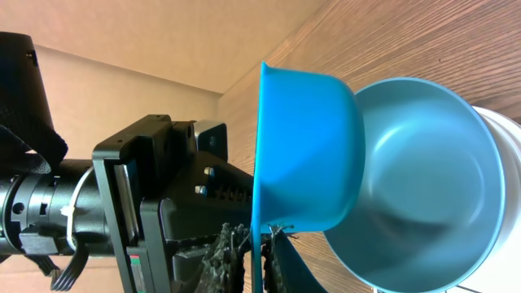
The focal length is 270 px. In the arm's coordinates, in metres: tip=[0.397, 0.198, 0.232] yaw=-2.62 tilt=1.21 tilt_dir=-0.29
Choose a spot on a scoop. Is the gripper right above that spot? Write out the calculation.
Scoop: at (304, 146)
Spot straight below the gripper: (505, 237)
Offset right in the image ~ 0.018 m (measured in the arm's xy plane; from this camera angle, the point appears left of the landing spot)
Offset up in the image ~ 0.033 m
Image right, in the arm's axes = (cos(yaw), sin(yaw)) = (cos(-2.62), sin(-2.62)) = (-0.867, -0.498)
Image up, in the arm's axes = (-sin(yaw), cos(yaw)) = (0.498, -0.867)
Move = offset right * image right + offset up * image up = 0.018 * (-0.867, -0.498) + 0.033 * (0.498, -0.867) = (0.001, -0.038) m
Target = tip + move = (0.397, 0.198) + (0.001, -0.038) = (0.398, 0.160) m
Distance to move = sqrt(0.001**2 + (-0.038)**2) = 0.038 m
Lined up (within 0.02 m)? 0.038 >= 0.02, so no
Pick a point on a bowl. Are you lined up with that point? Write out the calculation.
Bowl: at (431, 180)
Spot straight below the gripper: (505, 237)
Offset right in the image ~ -0.046 m
Offset up in the image ~ 0.050 m
Image right, in the arm's axes = (cos(yaw), sin(yaw)) = (cos(-2.62), sin(-2.62)) = (-0.867, -0.498)
Image up, in the arm's axes = (-sin(yaw), cos(yaw)) = (0.498, -0.867)
Move = offset right * image right + offset up * image up = -0.046 * (-0.867, -0.498) + 0.050 * (0.498, -0.867) = (0.065, -0.020) m
Target = tip + move = (0.397, 0.198) + (0.065, -0.020) = (0.462, 0.178) m
Distance to move = sqrt(0.065**2 + (-0.020)**2) = 0.068 m
Lined up (within 0.02 m)? 0.068 >= 0.02, so no
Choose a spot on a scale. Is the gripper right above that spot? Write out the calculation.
Scale: at (509, 138)
Spot straight below the gripper: (505, 237)
Offset right in the image ~ 0.015 m
Offset up in the image ~ 0.071 m
Image right, in the arm's axes = (cos(yaw), sin(yaw)) = (cos(-2.62), sin(-2.62)) = (-0.867, -0.498)
Image up, in the arm's axes = (-sin(yaw), cos(yaw)) = (0.498, -0.867)
Move = offset right * image right + offset up * image up = 0.015 * (-0.867, -0.498) + 0.071 * (0.498, -0.867) = (0.022, -0.069) m
Target = tip + move = (0.397, 0.198) + (0.022, -0.069) = (0.419, 0.129) m
Distance to move = sqrt(0.022**2 + (-0.069)**2) = 0.072 m
Lined up (within 0.02 m)? 0.072 >= 0.02, so no
